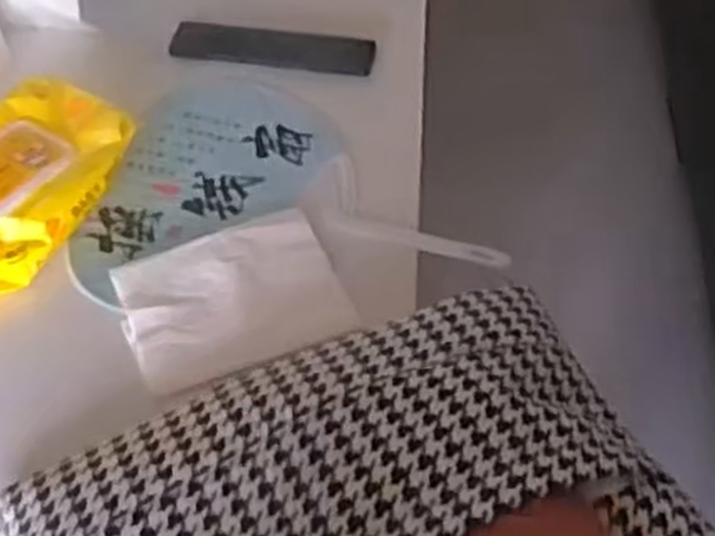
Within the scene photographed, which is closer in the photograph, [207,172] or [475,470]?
[475,470]

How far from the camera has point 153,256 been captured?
659 mm

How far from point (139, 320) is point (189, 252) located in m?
0.061

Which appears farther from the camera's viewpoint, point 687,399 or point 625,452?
point 687,399

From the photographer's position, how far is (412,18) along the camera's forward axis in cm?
80.3

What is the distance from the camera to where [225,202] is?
27.45 inches

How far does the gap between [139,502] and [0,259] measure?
21.9 cm

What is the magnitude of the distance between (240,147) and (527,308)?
10.16 inches

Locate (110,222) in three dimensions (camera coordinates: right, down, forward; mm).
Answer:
(-179, -33, 694)

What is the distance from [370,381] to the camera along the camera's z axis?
21.42 inches

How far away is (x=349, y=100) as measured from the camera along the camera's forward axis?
2.450 feet

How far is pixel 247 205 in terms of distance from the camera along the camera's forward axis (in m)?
0.696

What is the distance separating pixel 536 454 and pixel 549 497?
0.098ft

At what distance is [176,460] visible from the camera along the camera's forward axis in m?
0.528

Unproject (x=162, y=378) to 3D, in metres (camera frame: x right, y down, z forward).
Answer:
(-0.126, 0.072, 0.611)

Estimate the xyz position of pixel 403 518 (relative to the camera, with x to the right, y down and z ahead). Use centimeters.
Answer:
(2.3, 12.7, 47.3)

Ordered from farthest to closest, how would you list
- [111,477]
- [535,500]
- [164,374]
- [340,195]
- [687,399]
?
[687,399] > [340,195] > [164,374] > [111,477] > [535,500]

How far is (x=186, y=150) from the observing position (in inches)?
28.54

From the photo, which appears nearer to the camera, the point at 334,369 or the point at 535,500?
the point at 535,500

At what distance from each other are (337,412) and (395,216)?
200 mm

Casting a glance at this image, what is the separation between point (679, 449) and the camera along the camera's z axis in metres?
1.270

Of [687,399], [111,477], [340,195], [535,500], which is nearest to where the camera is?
[535,500]

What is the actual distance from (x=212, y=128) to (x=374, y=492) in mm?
358
